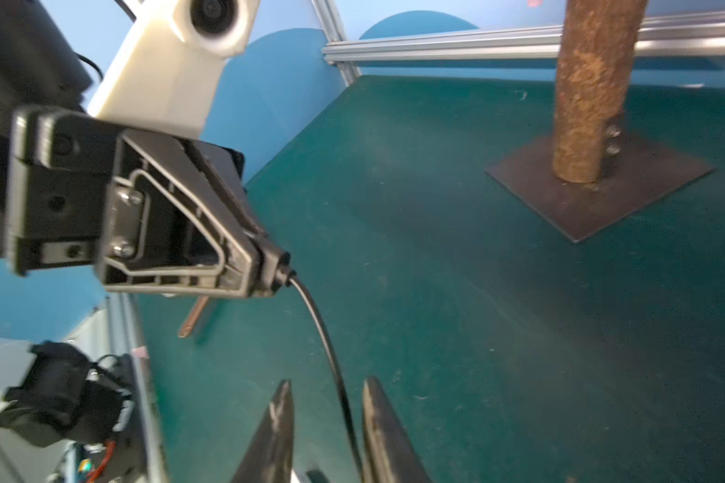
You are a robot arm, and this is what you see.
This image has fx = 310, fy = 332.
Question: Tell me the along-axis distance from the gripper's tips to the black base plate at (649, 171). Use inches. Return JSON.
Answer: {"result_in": 10.1}

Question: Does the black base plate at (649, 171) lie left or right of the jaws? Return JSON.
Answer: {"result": "right"}

